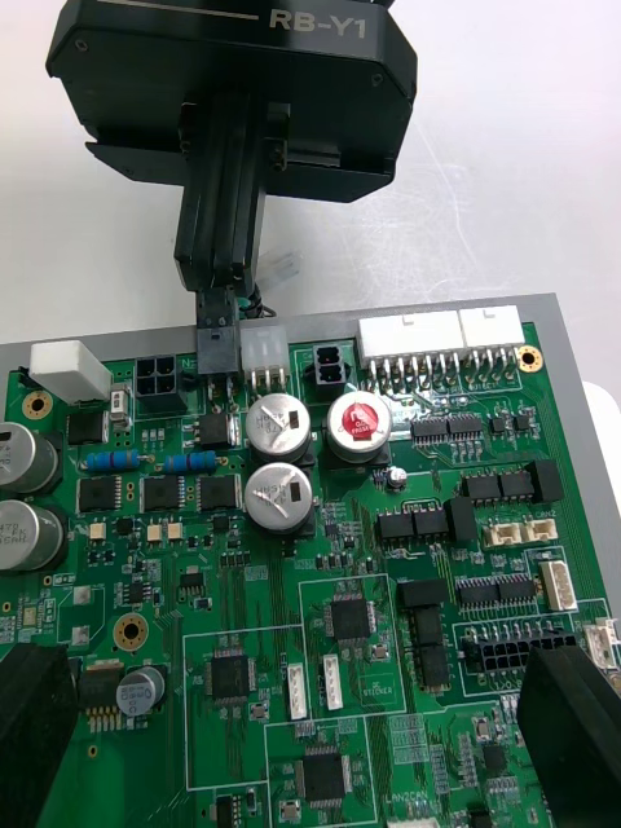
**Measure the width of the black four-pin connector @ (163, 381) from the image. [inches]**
0.5in or so.

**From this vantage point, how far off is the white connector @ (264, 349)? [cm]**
15.3cm.

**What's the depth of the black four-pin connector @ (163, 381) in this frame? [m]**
0.146m from the camera.

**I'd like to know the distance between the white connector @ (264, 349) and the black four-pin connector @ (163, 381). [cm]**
Just about 3.1cm.

